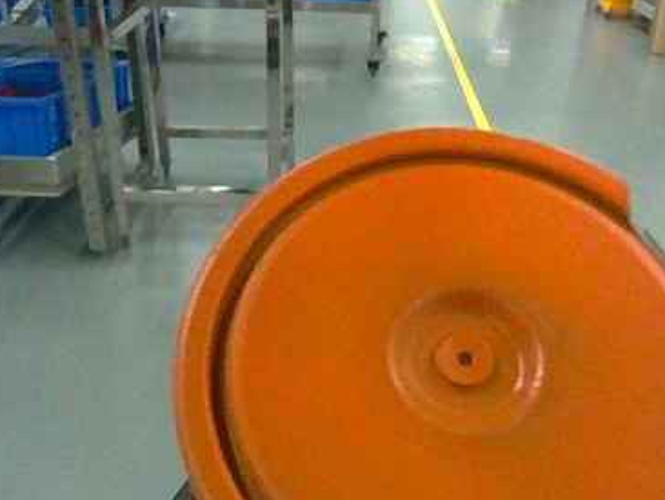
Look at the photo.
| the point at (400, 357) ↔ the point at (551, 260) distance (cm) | 1.6 |
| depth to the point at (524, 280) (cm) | 6.7 |
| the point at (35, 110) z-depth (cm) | 188.1 |
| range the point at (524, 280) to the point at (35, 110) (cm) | 200.8 |
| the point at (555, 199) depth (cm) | 6.7 |
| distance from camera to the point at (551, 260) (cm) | 6.7 |
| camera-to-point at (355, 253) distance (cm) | 6.7 |
